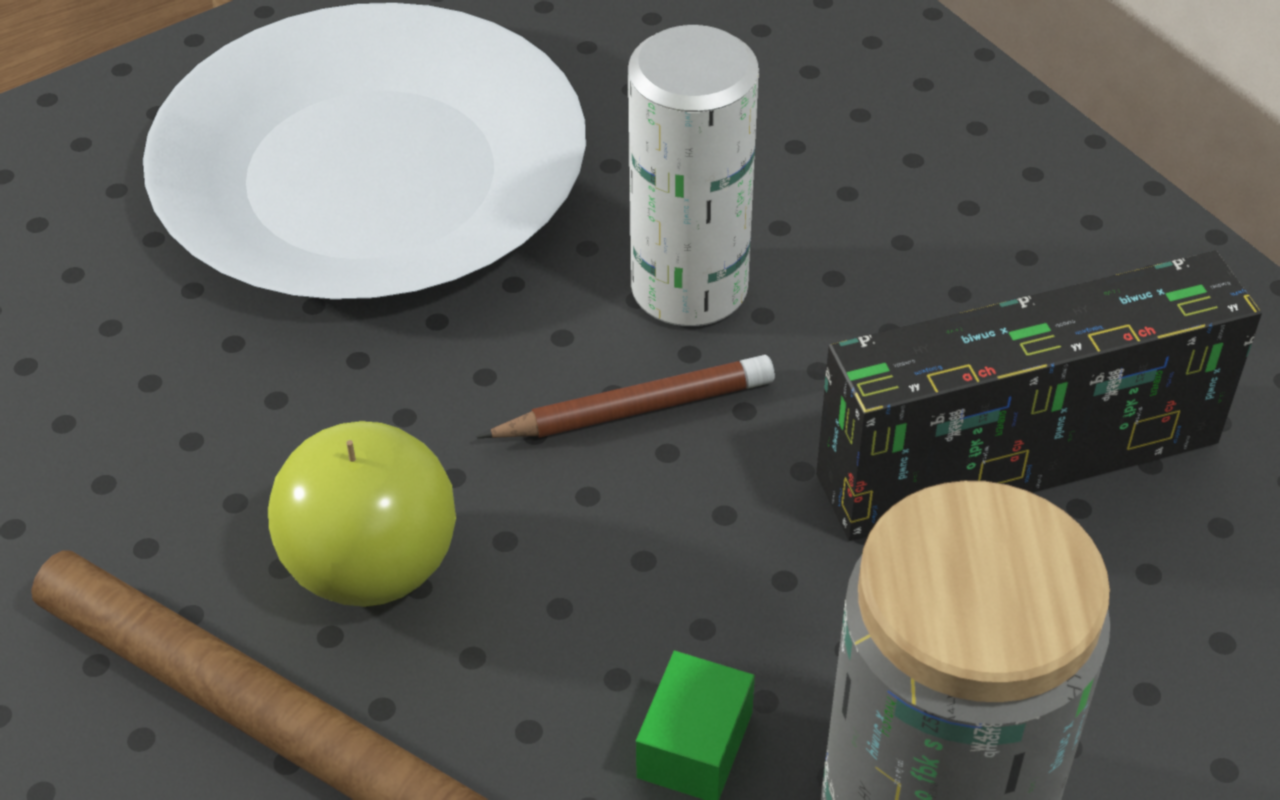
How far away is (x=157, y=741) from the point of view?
0.75m

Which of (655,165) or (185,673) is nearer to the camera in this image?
(185,673)

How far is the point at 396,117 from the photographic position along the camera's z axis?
3.213 feet

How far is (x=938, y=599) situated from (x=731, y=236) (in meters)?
0.28

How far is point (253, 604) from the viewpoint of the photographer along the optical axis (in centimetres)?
79.2

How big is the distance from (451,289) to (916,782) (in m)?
0.37

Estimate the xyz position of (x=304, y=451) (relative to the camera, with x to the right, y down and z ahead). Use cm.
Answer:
(-13.0, 2.0, 76.4)

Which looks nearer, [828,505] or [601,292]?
[828,505]

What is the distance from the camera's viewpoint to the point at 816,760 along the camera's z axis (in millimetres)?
744

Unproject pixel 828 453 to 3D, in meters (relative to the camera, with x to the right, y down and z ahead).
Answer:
(0.077, 0.022, 0.808)

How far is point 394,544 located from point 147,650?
0.10 meters

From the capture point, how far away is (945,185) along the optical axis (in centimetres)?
95.0

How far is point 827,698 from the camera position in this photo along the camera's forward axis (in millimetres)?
761

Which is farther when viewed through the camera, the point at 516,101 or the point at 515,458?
the point at 516,101

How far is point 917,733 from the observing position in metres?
0.61

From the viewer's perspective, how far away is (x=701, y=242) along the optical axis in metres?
0.85

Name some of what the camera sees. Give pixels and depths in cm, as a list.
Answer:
- block [694, 726]: 72.2 cm
- jar [967, 650]: 59.2 cm

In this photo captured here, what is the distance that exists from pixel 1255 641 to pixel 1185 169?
43.7 centimetres
